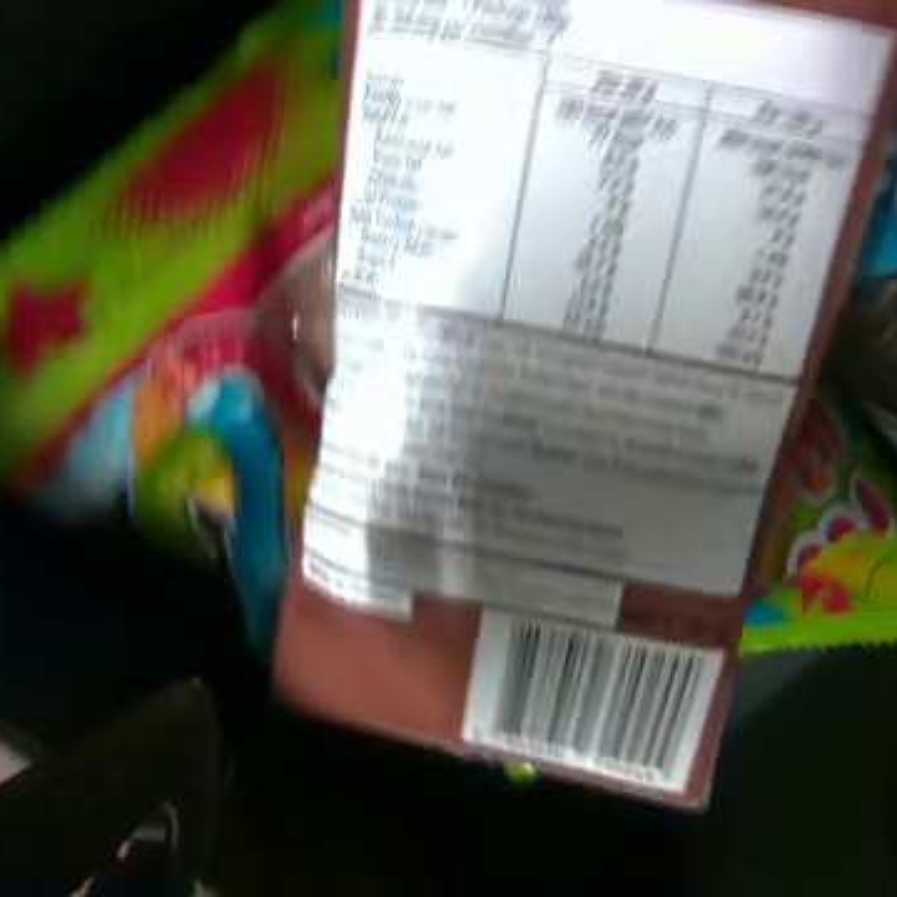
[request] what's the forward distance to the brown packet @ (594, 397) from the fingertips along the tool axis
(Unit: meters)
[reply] 0.030 meters.
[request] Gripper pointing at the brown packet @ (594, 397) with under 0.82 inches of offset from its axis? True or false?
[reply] False.
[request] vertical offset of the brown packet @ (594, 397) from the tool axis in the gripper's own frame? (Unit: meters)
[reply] Up 0.031 meters.
